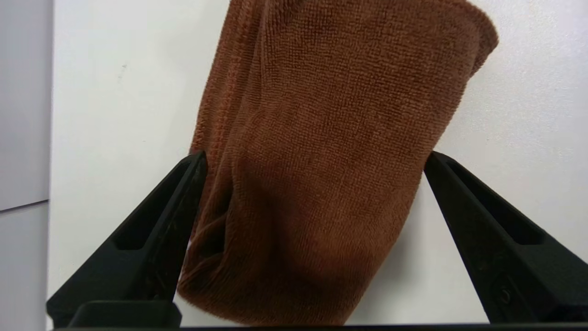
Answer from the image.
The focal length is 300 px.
- Is the gap between the camera and the spot at pixel [188, 50] smaller than 10 cm?
- No.
- In this image, is the towel near [321, 160] over 6 cm away from the camera?
- Yes.
- Please compare the spot at pixel [408, 251] and the spot at pixel [321, 198] and say which is nearer to the camera.
- the spot at pixel [321, 198]
- When you look at this picture and think about how far things are from the camera, which would you say is nearer, the spot at pixel [325, 151] or the spot at pixel [169, 80]?
- That's the spot at pixel [325, 151].
- From the camera's point of view, which is nearer: the spot at pixel [97, 241] or the spot at pixel [294, 221]?
- The spot at pixel [294, 221].
